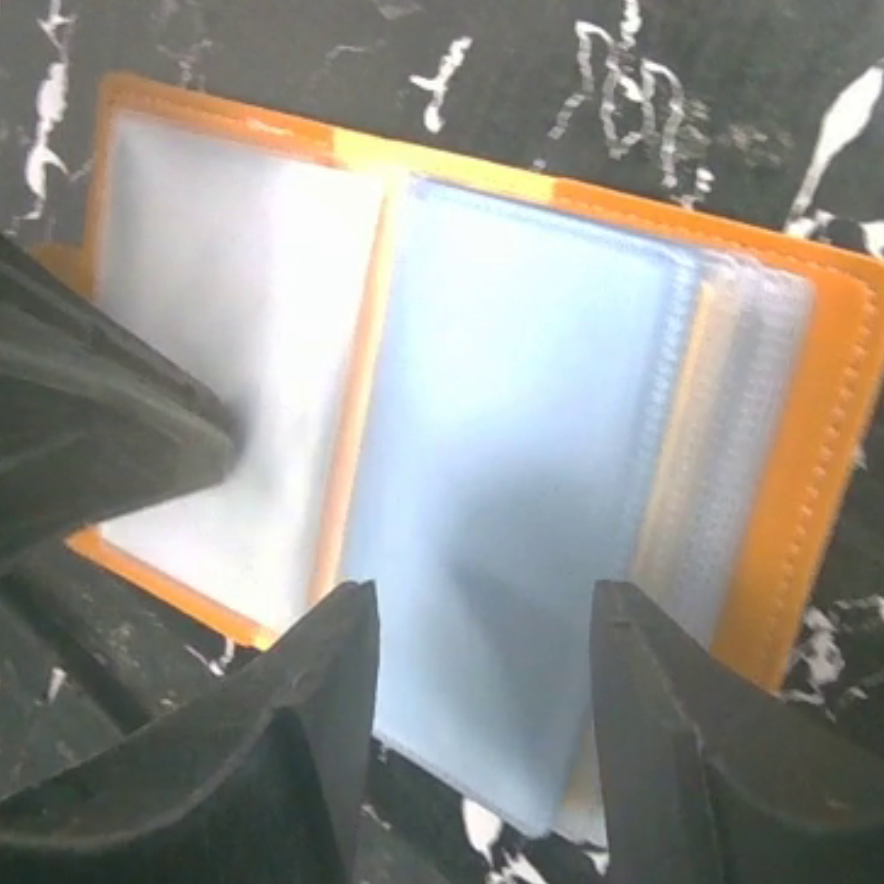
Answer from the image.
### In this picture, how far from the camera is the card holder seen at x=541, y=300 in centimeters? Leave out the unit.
15.3

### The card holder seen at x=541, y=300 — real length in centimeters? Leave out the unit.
9.3

